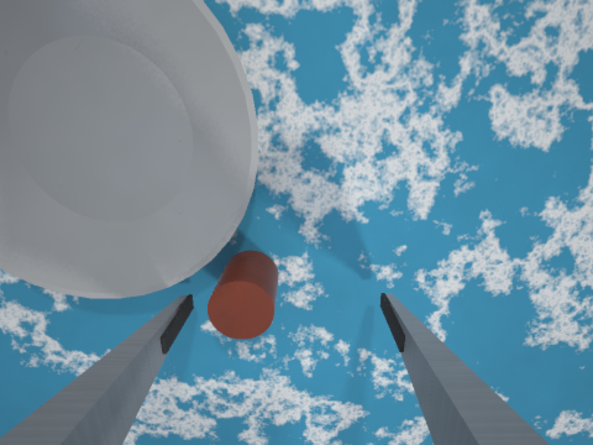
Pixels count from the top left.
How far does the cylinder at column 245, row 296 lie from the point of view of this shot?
13.9 cm
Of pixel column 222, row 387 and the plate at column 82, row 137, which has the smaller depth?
the plate at column 82, row 137
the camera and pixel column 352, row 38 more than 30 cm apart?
no
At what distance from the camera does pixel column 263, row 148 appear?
15.5 cm
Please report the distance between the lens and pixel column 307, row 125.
15.2 cm
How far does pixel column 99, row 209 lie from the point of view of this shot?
16.0 cm
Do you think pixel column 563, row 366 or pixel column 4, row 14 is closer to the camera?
pixel column 4, row 14
